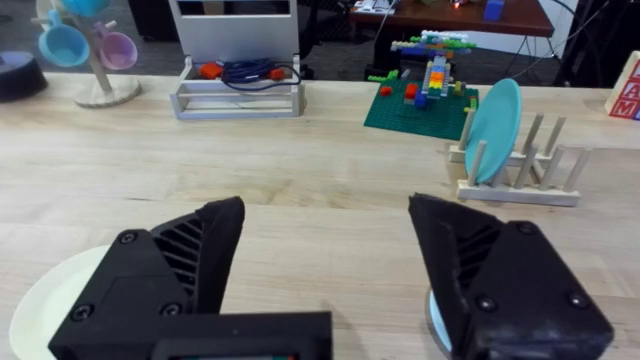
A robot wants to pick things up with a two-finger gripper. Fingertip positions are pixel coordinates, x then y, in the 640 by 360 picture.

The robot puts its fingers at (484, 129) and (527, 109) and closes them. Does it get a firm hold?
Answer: Yes

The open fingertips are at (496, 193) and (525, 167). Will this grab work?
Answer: No

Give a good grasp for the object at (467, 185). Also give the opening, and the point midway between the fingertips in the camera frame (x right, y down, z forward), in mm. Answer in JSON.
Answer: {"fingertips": [[474, 99], [540, 129]], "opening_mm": 76, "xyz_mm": [190, -64, 385]}

